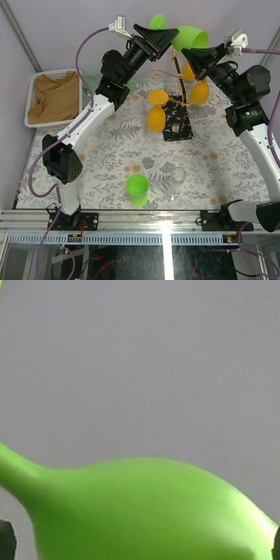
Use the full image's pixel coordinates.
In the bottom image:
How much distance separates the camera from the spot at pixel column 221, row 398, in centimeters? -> Approximately 68.8 centimeters
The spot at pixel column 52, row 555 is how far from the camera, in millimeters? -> Approximately 138 millimeters
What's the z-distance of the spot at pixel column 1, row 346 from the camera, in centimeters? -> Approximately 70.0 centimeters
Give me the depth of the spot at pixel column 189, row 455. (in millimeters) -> Approximately 684 millimeters
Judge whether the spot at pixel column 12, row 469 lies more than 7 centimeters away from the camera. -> Yes
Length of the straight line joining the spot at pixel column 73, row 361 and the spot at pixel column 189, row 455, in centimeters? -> Approximately 20.6 centimeters
